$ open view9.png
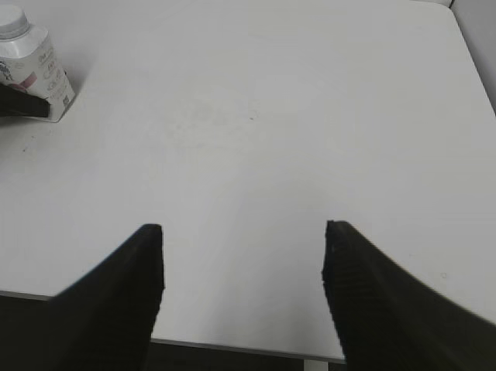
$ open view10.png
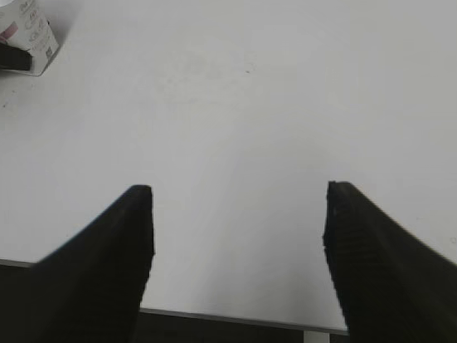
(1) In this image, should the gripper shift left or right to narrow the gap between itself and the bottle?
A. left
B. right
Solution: A
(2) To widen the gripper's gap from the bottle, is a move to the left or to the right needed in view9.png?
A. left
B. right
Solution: B
